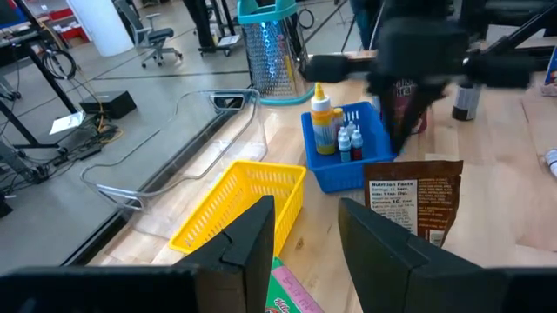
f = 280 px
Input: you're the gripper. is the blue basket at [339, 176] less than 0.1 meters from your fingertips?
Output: no
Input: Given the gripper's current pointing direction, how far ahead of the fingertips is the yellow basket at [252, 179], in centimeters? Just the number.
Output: 27.2
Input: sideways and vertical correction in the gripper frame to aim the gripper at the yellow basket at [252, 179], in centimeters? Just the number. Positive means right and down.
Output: (-5.1, 10.9)
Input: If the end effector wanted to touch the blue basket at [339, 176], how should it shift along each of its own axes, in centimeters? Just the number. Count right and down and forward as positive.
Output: (6.6, 9.3, 24.4)
